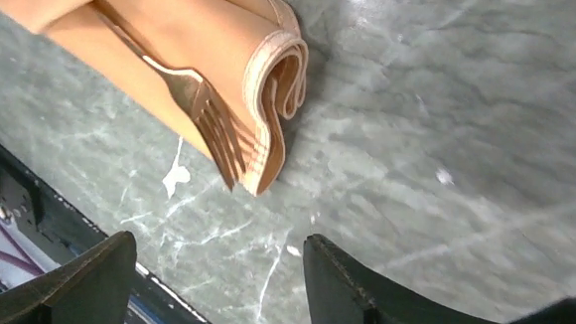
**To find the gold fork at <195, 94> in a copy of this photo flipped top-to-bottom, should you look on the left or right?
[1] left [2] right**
1

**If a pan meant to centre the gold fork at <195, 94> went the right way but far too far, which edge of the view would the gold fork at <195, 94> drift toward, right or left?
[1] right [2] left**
1

